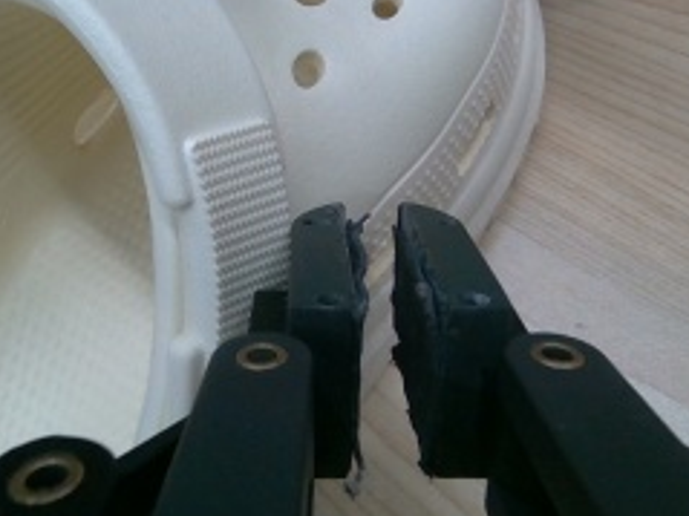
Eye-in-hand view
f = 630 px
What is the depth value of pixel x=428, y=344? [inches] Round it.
3 inches from the camera.
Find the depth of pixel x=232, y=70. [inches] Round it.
That's 4 inches.
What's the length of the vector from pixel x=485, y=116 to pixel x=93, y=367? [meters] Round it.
Somewhere around 0.12 meters.
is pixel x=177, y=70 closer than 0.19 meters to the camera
Yes.
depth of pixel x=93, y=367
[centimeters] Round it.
I'd estimate 16 centimeters.
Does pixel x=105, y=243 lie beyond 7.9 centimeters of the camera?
Yes.
